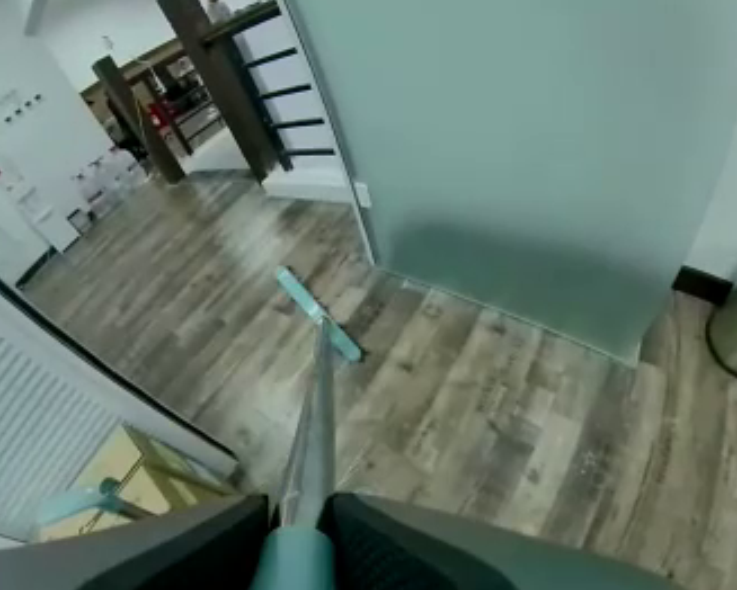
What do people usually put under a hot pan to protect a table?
A trivet
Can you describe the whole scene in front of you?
I'm looking down a long pole with a flat, pale teal head that rests on grey-brown wood-look planks. A large frosted, greenish panel stands on the right, and a white slatted surface is at the lower left. Further back there are dark wooden posts, a railing and white walls.
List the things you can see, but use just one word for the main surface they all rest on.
Floor
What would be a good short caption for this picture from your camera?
Sweeping a wood-look floor beside a frosted panel
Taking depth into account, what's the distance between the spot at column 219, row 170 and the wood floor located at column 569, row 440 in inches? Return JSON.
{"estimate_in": 117}
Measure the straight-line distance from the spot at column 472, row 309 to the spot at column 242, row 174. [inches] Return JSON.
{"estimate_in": 82}
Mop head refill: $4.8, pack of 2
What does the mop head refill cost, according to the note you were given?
$4.8
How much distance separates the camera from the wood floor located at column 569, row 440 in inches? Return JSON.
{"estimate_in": 31}
